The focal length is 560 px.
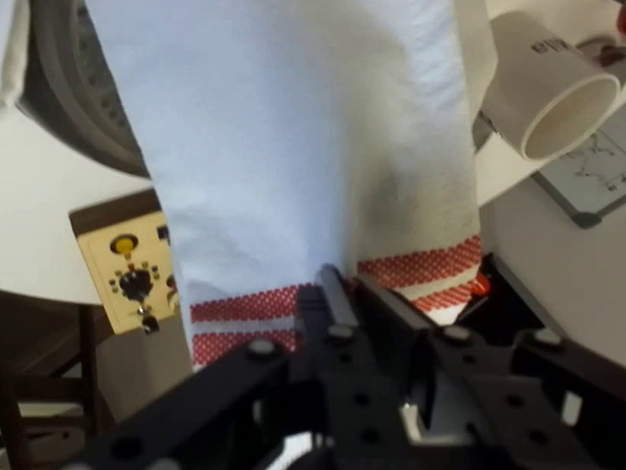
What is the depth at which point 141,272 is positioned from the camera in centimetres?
47.4

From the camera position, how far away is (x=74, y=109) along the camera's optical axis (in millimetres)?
289

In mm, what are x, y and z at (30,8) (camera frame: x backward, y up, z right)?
(-258, 110, -137)

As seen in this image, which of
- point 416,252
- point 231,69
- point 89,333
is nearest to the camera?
point 231,69

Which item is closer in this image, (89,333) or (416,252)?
(416,252)

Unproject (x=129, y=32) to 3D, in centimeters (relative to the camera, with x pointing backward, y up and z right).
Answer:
(-16.5, 6.2, -5.6)

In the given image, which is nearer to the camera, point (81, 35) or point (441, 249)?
point (441, 249)

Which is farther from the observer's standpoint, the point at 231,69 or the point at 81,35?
the point at 81,35

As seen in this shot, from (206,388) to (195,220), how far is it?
0.077m

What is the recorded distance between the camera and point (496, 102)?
0.470 m

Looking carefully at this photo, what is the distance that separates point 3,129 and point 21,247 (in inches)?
4.67

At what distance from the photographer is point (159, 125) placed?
16.9 centimetres

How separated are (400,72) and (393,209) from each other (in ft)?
0.138

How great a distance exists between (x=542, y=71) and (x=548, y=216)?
3.185 feet

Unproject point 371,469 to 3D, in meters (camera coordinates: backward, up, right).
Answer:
(-0.080, -0.033, 0.008)

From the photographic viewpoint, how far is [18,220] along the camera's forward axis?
0.401 metres

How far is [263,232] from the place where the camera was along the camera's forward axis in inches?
6.76

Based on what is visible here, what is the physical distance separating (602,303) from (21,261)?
1.191 meters

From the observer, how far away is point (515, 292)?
1328mm

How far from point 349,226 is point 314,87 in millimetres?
42

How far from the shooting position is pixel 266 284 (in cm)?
17.4

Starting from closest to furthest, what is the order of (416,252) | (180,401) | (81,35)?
(180,401), (416,252), (81,35)

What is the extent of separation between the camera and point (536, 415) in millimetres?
99
